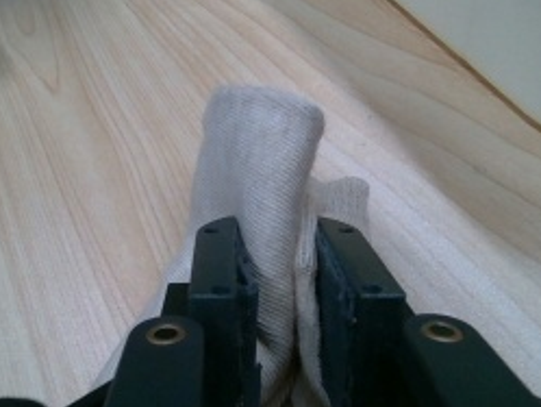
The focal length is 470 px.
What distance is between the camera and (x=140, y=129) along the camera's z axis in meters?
0.18

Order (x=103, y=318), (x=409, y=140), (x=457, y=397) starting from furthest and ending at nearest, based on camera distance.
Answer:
(x=409, y=140)
(x=103, y=318)
(x=457, y=397)

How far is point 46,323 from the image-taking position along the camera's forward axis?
0.478ft

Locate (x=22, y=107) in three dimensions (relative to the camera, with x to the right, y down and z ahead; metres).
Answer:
(-0.110, -0.042, 0.202)

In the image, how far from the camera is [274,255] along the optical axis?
0.09 m

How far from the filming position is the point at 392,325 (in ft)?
0.24

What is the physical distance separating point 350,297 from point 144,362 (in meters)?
0.03

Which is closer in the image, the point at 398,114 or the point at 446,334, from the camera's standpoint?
the point at 446,334

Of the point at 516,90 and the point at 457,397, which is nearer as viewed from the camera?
the point at 457,397

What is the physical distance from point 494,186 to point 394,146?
0.110 ft

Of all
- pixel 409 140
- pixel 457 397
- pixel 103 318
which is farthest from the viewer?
pixel 409 140

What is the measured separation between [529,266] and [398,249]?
0.04 m

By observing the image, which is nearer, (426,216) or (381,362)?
(381,362)

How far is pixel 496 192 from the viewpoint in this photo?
152 mm

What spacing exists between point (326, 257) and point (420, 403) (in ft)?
0.11

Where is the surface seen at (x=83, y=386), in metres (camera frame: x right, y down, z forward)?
(-0.055, 0.054, 0.132)

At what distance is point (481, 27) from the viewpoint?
162mm

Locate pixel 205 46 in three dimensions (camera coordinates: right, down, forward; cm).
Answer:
(-2.9, -6.8, 20.6)

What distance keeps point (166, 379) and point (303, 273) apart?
0.143 ft

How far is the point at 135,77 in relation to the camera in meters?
0.20

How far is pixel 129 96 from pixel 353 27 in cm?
9.7

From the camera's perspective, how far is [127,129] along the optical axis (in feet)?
0.61

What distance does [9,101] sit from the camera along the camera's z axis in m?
0.21
